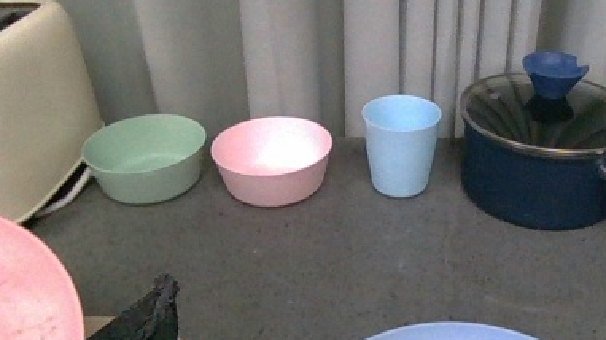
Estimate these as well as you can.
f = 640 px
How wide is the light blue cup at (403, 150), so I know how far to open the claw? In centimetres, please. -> 6.4 cm
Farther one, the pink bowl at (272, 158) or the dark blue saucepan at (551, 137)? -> the pink bowl
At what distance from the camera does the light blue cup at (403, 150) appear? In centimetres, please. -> 58.3 cm
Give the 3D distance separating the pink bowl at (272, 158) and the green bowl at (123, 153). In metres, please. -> 0.153 m
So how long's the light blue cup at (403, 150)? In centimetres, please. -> 10.1 cm
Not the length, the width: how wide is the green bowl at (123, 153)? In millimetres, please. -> 113 mm
